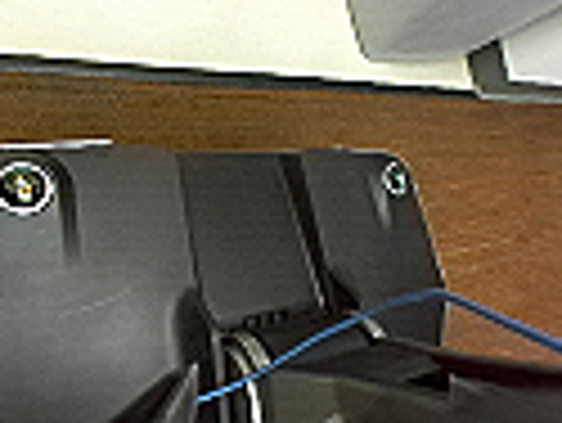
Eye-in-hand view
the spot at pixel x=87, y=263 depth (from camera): 43 centimeters
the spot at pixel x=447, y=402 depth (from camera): 23 centimeters
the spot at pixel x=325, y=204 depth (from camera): 61 centimeters
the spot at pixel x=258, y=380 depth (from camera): 39 centimeters
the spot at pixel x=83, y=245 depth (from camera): 43 centimeters
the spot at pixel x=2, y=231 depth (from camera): 39 centimeters
